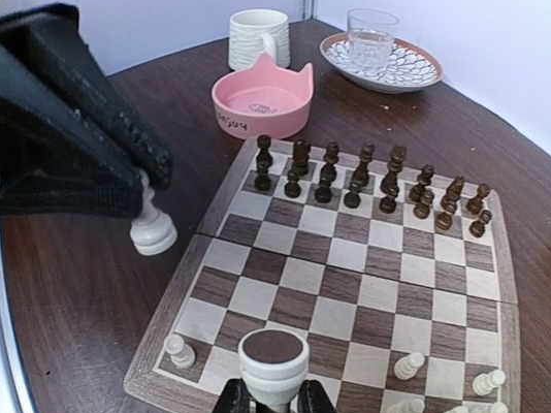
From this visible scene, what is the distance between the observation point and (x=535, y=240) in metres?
0.323

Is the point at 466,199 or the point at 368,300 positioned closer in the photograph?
the point at 368,300

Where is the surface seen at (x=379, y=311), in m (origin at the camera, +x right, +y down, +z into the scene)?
(0.078, 0.078, 0.247)

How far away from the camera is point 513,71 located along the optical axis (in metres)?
0.454

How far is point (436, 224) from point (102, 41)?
0.615 meters

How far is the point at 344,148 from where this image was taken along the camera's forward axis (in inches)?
16.21

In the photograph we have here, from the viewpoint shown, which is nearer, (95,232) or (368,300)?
(368,300)

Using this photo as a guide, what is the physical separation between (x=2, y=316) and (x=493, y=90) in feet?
2.446

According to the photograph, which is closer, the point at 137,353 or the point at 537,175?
the point at 137,353

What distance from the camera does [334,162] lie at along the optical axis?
32.1 cm

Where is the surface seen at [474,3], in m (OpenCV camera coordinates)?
(0.333, -0.339, 0.453)

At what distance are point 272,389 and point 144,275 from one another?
24.5cm

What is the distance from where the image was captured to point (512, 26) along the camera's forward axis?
1.370ft

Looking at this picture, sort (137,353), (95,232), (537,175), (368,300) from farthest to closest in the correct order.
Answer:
(537,175) > (95,232) > (368,300) > (137,353)

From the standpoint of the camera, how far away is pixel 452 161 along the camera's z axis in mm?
404

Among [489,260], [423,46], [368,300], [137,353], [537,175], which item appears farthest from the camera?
[423,46]

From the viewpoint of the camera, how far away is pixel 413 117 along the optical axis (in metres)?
0.466

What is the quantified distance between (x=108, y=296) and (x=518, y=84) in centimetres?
63.8

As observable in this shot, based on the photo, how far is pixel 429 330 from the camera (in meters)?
0.235

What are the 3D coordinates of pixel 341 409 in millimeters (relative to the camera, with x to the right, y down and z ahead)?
(43, 132, 200)

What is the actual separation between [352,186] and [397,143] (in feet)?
0.535

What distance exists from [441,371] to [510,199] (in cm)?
25.9

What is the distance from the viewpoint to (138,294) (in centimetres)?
27.8
